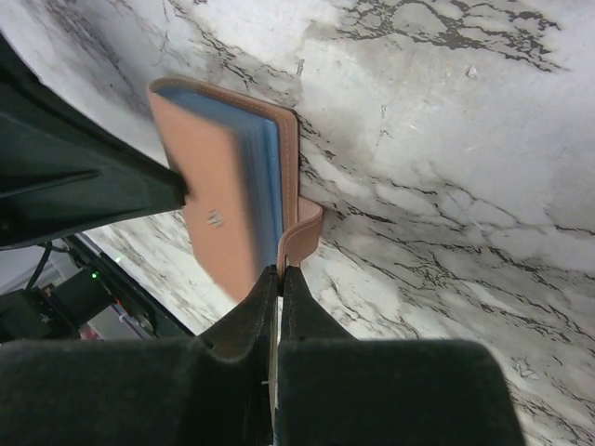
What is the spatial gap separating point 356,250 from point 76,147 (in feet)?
0.423

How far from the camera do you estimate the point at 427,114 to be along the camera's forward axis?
11.4 cm

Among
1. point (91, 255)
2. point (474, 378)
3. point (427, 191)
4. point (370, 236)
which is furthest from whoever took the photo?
point (91, 255)

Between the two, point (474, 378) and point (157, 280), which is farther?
point (157, 280)

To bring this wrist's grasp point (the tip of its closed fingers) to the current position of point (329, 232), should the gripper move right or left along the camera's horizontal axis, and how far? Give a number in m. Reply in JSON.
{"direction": "right", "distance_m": 0.020}

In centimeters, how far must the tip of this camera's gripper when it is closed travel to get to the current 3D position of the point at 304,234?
2.0

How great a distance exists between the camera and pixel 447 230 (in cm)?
13.3

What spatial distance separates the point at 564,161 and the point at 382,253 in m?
0.077

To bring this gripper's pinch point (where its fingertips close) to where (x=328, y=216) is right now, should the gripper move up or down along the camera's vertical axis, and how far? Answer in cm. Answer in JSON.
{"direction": "up", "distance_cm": 2.4}

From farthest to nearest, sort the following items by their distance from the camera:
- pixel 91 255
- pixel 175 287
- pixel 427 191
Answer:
pixel 91 255, pixel 175 287, pixel 427 191

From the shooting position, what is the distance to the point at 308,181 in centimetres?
16.3

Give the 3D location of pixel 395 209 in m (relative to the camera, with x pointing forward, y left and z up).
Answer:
(0.142, -0.037, 0.006)

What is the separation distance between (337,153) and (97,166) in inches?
4.07

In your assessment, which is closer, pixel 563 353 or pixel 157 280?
pixel 563 353

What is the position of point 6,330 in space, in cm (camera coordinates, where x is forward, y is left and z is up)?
(40.2, 32.8, -11.7)

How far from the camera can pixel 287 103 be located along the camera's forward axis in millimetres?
145

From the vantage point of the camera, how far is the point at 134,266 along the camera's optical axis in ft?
1.342

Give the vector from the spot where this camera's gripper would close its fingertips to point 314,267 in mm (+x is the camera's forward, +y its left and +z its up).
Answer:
(47, -13, -3)

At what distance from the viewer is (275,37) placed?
0.132m

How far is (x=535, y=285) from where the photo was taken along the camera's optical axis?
12.3cm

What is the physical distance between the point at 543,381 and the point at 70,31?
0.304 m

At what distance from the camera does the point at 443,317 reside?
0.158 metres

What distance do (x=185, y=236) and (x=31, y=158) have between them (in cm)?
13.3

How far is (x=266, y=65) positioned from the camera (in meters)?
0.141

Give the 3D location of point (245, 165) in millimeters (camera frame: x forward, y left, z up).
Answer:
(143, 21, 24)

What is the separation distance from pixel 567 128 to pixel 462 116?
27 millimetres

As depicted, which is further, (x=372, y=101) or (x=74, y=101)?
(x=74, y=101)
